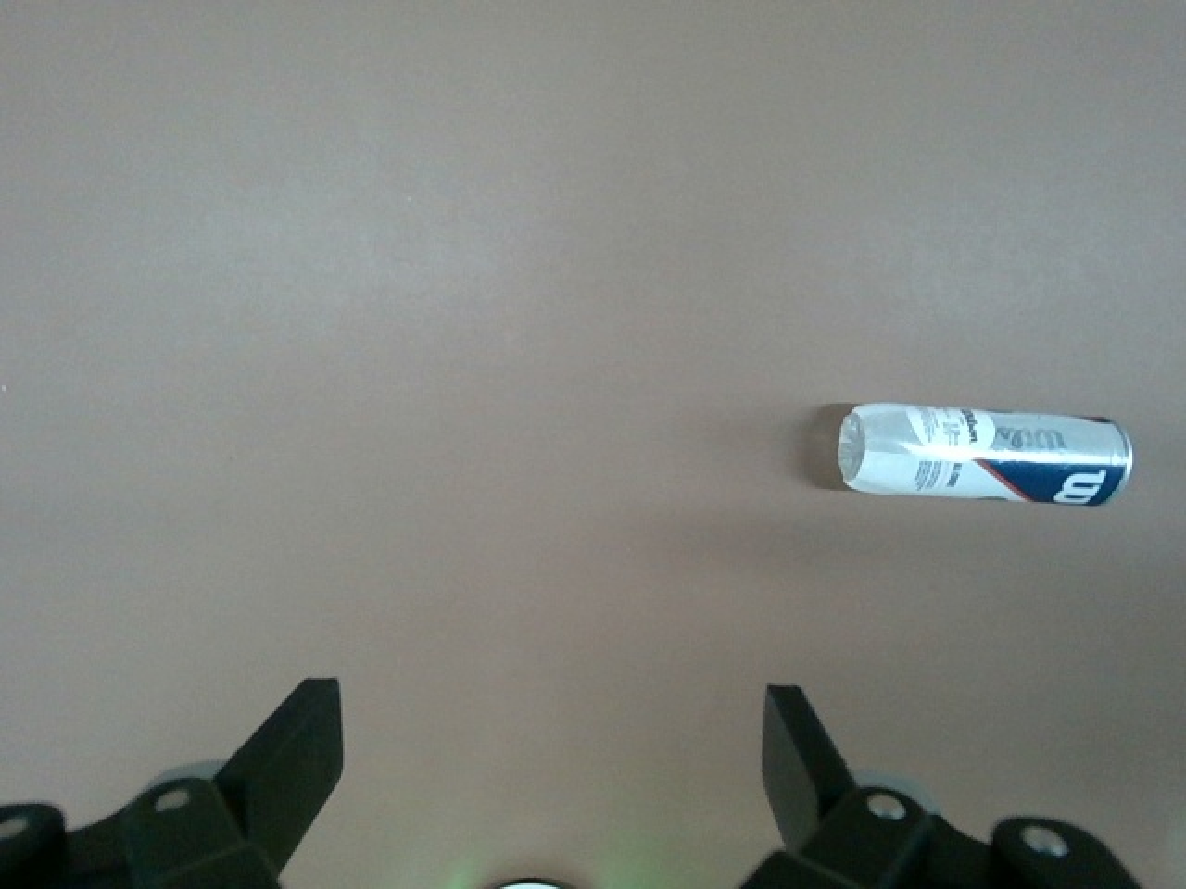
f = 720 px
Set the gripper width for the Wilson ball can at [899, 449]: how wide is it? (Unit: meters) 0.071m
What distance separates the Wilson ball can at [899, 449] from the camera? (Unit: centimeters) 55.8cm
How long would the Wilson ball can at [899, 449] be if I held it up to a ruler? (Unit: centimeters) 22.4cm
